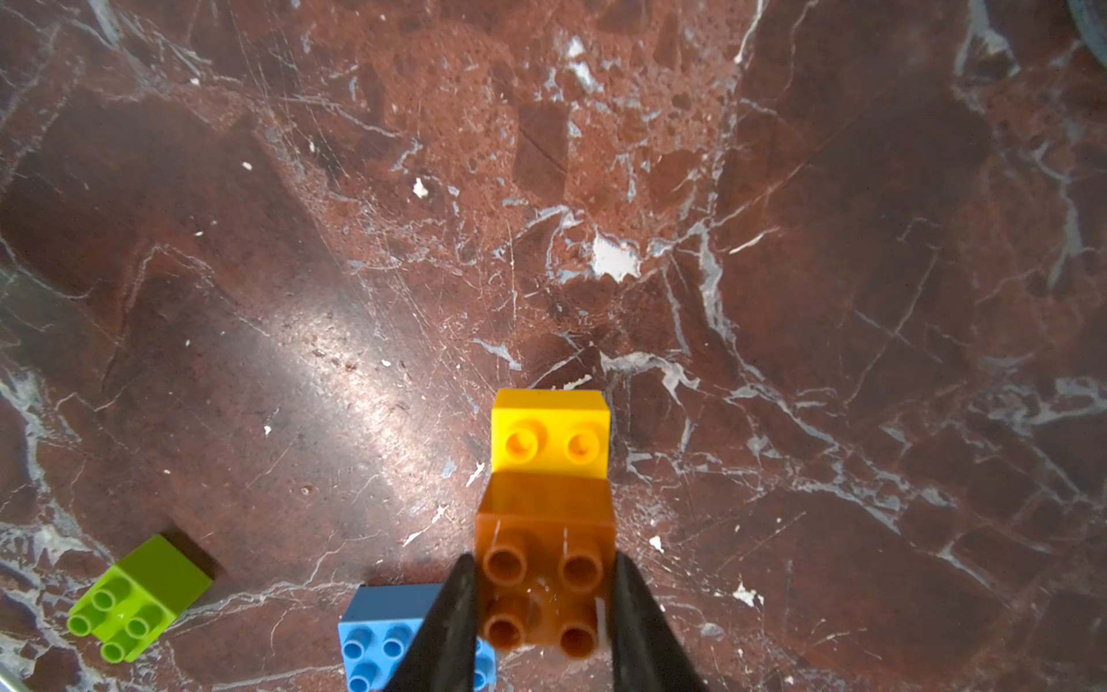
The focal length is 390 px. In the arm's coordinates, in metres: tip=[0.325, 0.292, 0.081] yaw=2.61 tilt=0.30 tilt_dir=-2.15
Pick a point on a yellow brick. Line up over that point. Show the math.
Yellow brick: pixel (549, 432)
Going straight down, the gripper lands at: (543, 570)
Gap right in the image ~ 0.001 m
Gap up in the image ~ 0.027 m
Image right, in the arm's axes = (cos(yaw), sin(yaw)) = (cos(2.61), sin(2.61)) = (-0.862, 0.507)
Image up, in the arm's axes = (-sin(yaw), cos(yaw)) = (-0.507, -0.862)
Move = gap right * image right + gap up * image up = 0.001 * (-0.862, 0.507) + 0.027 * (-0.507, -0.862) = (-0.015, -0.023) m
Target = tip + move = (0.325, 0.292) + (-0.015, -0.023) = (0.310, 0.269) m
Length of the move = sqrt((-0.015)**2 + (-0.023)**2) = 0.027 m
Lined up to begin with (within 0.02 m)? 0.027 >= 0.02, so no
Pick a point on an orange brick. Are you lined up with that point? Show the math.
Orange brick: pixel (545, 515)
Going straight down, the gripper lands at: (543, 570)
Gap right in the image ~ 0.001 m
Gap up in the image ~ 0.017 m
Image right, in the arm's axes = (cos(yaw), sin(yaw)) = (cos(2.61), sin(2.61)) = (-0.862, 0.507)
Image up, in the arm's axes = (-sin(yaw), cos(yaw)) = (-0.507, -0.862)
Move = gap right * image right + gap up * image up = 0.001 * (-0.862, 0.507) + 0.017 * (-0.507, -0.862) = (-0.009, -0.014) m
Target = tip + move = (0.325, 0.292) + (-0.009, -0.014) = (0.316, 0.278) m
Length of the move = sqrt((-0.009)**2 + (-0.014)**2) = 0.017 m
Lined up (within 0.02 m)? 0.017 < 0.02, so yes
